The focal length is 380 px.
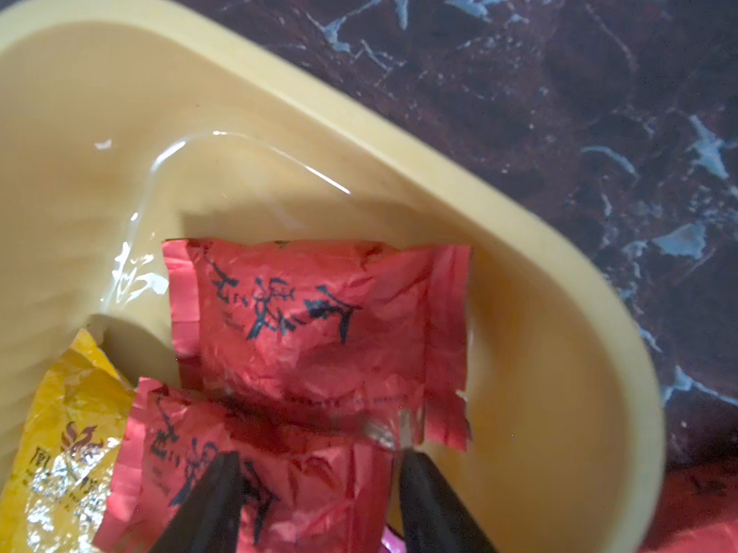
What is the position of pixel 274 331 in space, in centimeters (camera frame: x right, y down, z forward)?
(-2.7, 1.4, 10.7)

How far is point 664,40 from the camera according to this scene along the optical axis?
0.119 m

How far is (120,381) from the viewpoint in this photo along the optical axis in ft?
0.448

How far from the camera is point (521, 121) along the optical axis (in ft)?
0.411

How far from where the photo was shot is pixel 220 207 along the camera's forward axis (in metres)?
0.133

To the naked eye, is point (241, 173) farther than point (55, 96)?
Yes

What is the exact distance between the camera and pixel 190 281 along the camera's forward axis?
11.8 centimetres

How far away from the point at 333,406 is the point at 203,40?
88mm

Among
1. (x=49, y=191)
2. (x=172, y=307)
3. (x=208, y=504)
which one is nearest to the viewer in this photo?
(x=208, y=504)

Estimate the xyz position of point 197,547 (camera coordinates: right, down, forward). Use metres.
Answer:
(-0.030, 0.043, 0.065)

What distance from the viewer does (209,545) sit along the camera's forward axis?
6.9 cm

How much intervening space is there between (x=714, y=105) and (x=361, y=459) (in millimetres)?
136

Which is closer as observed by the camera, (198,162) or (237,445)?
(237,445)

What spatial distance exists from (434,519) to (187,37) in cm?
9.5

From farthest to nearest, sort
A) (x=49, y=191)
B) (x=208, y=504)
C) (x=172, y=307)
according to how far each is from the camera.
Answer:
(x=172, y=307) > (x=49, y=191) > (x=208, y=504)

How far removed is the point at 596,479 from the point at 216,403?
0.097 meters

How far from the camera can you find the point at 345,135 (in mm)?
66

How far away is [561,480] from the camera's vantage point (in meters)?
0.096

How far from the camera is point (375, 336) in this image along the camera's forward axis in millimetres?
107

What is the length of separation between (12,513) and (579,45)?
24.1 cm

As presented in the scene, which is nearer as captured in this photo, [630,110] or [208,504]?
[208,504]

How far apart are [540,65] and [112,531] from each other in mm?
188

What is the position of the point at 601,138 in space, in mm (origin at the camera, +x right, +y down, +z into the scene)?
(69, -40, 126)
